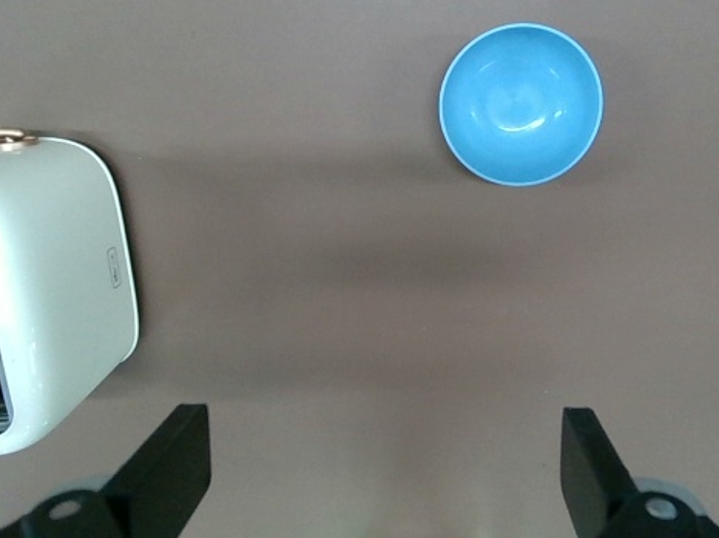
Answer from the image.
Q1. How should the TCP move, along its own three axes, to reach the duller blue bowl @ 522,91? Measure in cm.
A1. 9.4 cm right, 12.1 cm up, 37.4 cm forward

Q2. What's the approach distance from the fingertips to the toaster? Measure in cm.
A2. 26.1 cm

Q3. Test item: indicate whether the toaster is located left or right of the gripper.
A3. left

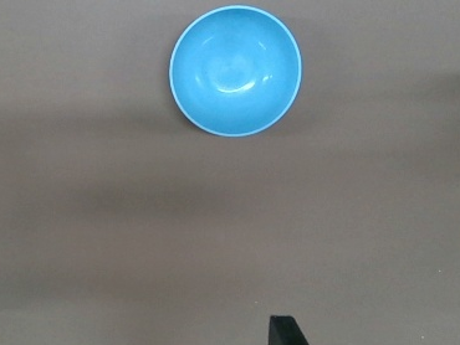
Q4. How should the TCP move, along its own three axes, to reach the duller blue bowl @ 236,58? Measure in cm.
A4. 9.4 cm right, 12.3 cm up, 37.3 cm forward

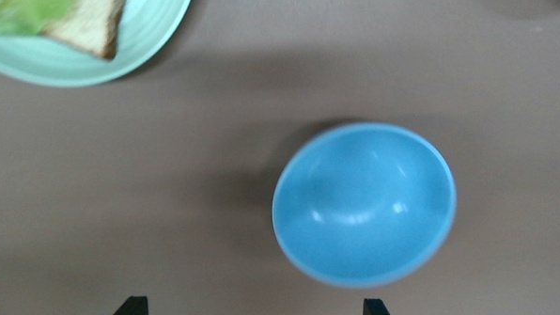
Q5. How should the TCP move, along its own three axes, to reach the blue bowl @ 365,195? Measure in cm.
A5. 8.2 cm right, 2.8 cm up, 14.4 cm forward

